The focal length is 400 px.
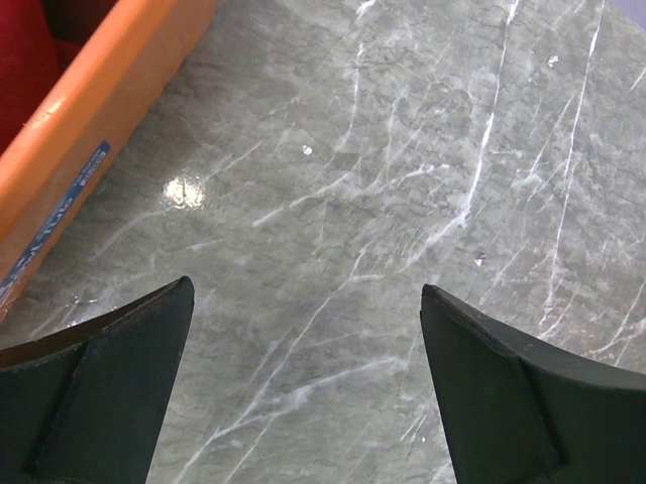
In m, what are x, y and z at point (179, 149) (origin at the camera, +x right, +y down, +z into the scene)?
(-0.093, -0.062, 0.256)

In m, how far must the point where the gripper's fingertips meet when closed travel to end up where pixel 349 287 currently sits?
0.15

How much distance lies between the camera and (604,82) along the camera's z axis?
0.38 metres

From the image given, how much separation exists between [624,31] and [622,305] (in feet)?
0.90

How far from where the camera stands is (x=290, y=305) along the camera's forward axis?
0.29 metres

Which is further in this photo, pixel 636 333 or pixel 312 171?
pixel 636 333

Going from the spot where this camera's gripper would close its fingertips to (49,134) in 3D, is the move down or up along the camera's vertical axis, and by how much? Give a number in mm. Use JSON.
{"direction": "up", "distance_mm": 43}

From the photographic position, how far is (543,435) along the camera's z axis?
67 millimetres

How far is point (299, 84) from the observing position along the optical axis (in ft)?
0.92

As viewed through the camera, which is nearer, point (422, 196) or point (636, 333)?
point (422, 196)

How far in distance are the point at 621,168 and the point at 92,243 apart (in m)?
0.48

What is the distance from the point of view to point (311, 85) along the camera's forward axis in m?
0.28

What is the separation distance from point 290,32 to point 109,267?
0.20 metres

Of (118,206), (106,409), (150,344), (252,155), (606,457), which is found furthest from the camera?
(252,155)

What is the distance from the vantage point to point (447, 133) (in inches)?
12.76

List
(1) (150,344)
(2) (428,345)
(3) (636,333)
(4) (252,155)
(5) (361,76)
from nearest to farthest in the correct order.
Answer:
1. (1) (150,344)
2. (2) (428,345)
3. (4) (252,155)
4. (5) (361,76)
5. (3) (636,333)

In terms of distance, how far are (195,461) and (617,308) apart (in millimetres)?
423

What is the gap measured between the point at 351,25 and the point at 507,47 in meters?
0.15

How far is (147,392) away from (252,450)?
20.0 centimetres

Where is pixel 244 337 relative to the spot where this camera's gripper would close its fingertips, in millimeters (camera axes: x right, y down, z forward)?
(-48, 47, 127)

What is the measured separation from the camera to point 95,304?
244 millimetres

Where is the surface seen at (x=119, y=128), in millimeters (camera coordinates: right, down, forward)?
(-93, -54, 181)

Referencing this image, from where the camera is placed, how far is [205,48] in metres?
0.26

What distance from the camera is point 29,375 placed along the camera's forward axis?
0.221 ft

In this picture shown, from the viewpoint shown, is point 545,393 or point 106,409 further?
point 106,409

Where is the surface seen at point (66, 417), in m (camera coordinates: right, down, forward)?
(-0.051, 0.034, 0.077)

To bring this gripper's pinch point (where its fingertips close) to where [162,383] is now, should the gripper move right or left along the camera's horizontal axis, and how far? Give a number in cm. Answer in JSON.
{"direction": "left", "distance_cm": 4.4}
